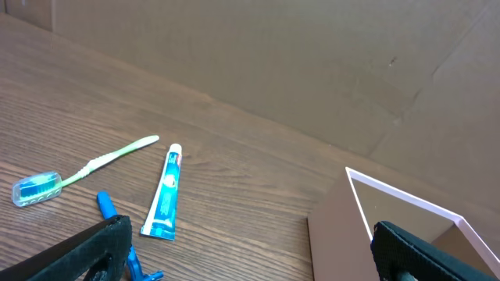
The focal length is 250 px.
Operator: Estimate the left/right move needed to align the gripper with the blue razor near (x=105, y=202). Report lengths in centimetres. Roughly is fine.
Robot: About 15cm to the left.
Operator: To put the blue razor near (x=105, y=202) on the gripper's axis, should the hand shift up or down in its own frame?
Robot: To aim directly at the blue razor near (x=105, y=202), the end effector must shift, in its own frame, down.
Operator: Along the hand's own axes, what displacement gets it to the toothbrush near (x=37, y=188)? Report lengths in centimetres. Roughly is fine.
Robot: Using the gripper's own axes, the move from the fingertips to the toothbrush near (x=37, y=188) is 20cm to the left, 7cm down and 12cm forward.
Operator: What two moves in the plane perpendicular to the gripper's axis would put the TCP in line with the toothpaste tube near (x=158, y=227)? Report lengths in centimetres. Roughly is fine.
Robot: The gripper should go 9cm to the left and 12cm down.
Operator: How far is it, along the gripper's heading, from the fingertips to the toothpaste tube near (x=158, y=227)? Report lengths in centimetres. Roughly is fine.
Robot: 12cm.
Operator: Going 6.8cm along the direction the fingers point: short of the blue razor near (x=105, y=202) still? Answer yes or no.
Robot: yes
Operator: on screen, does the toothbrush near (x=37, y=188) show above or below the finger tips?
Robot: The toothbrush near (x=37, y=188) appears above the finger tips in the picture.
